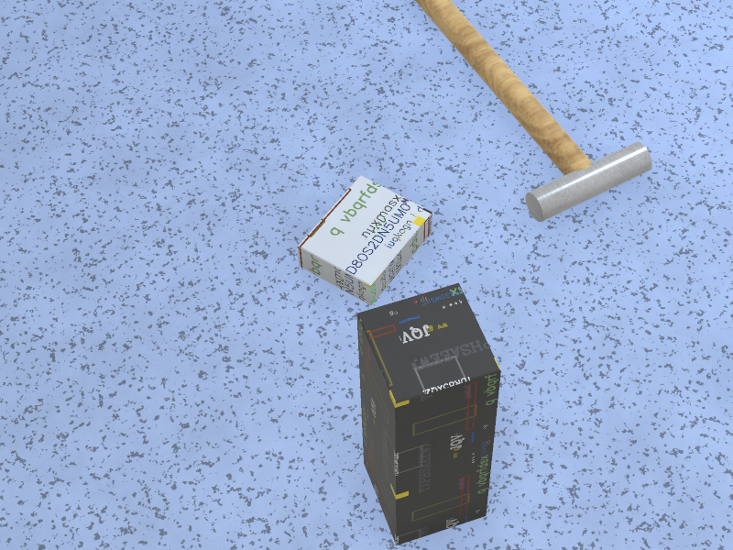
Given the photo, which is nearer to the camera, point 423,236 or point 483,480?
point 483,480

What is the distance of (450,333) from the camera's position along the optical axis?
885mm

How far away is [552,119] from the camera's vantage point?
48.15 inches

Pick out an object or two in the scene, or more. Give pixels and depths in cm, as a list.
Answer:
- hammer (539, 124): 122.0 cm

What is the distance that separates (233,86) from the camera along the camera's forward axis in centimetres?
128.6

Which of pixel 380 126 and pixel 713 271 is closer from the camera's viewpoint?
pixel 713 271

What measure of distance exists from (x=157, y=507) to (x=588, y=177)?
1.459 ft

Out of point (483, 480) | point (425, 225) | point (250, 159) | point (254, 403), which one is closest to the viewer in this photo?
point (483, 480)

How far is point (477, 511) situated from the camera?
101.8cm

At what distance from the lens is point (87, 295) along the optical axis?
3.780ft

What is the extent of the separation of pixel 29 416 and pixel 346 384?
0.244 meters

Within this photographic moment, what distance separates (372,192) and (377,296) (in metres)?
0.091

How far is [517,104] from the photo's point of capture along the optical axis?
1.236m

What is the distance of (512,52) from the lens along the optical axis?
1.304 metres

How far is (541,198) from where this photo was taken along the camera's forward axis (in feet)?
3.833

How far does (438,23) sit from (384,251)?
278mm

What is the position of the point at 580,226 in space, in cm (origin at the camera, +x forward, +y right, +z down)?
(118.3, 17.8, -4.0)

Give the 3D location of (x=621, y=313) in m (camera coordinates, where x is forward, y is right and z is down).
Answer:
(1.131, 0.203, 0.031)
